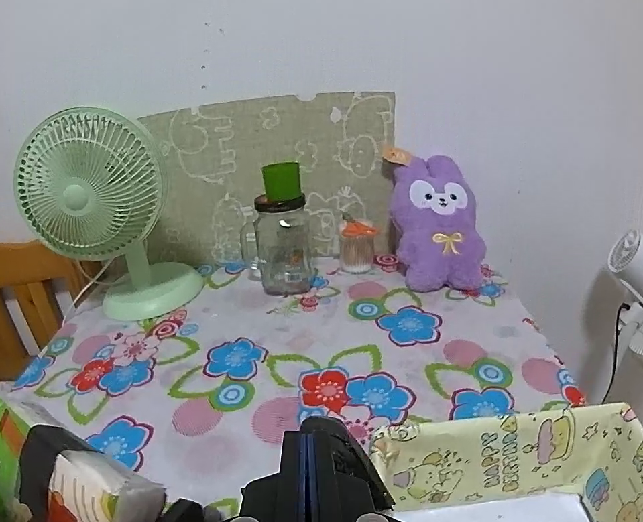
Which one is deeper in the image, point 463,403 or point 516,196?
point 516,196
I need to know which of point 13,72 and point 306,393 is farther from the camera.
point 13,72
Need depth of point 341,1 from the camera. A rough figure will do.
approx. 561mm
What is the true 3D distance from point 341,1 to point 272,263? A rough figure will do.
approx. 433mm
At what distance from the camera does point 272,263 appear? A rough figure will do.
approx. 582mm
